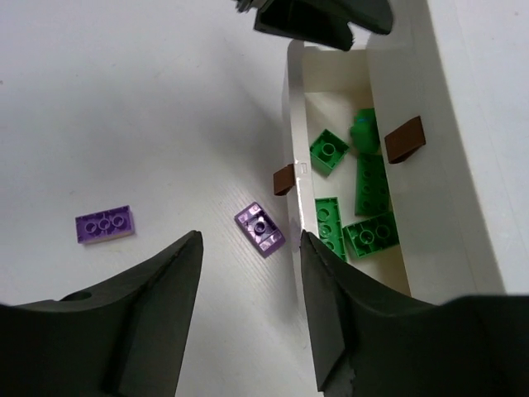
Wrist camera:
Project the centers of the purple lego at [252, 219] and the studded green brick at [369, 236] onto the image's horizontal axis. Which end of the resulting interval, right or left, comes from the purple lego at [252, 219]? Left
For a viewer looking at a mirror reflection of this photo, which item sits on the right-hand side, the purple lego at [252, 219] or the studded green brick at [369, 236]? The purple lego
